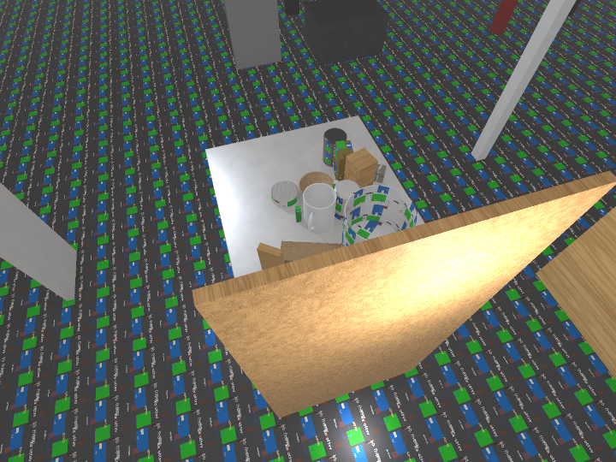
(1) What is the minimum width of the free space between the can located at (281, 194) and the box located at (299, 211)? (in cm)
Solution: 4.0cm
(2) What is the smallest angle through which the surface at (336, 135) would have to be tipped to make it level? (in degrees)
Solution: 0°
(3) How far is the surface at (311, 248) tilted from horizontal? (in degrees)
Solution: 0°
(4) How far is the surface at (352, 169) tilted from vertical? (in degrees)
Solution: 1°
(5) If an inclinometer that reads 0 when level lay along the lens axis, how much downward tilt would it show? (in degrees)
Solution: 57°
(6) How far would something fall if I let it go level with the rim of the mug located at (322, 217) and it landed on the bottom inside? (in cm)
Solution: 11.7cm
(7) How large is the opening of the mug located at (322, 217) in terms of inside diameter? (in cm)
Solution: 8.7cm
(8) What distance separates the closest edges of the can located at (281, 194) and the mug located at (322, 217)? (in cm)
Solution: 5.2cm
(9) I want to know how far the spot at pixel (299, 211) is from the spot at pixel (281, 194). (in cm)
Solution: 9.7cm
